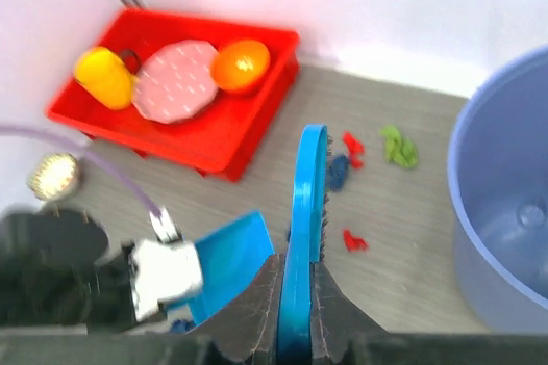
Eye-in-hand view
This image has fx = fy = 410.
Operator: Does a 6 inches opening suffice to grasp the orange bowl across its width?
a) No
b) Yes
Robot: b) Yes
Operator: the depth at the orange bowl?
a) 15.3 inches
b) 29.3 inches
Robot: b) 29.3 inches
Operator: Give me the range from the camera to the blue dustpan.
a) 13.5 inches
b) 39.4 inches
c) 19.3 inches
d) 27.6 inches
Robot: c) 19.3 inches
Operator: Guess how far the bucket at <542, 153> is from the lens.
a) 11.2 inches
b) 29.4 inches
c) 18.1 inches
Robot: c) 18.1 inches
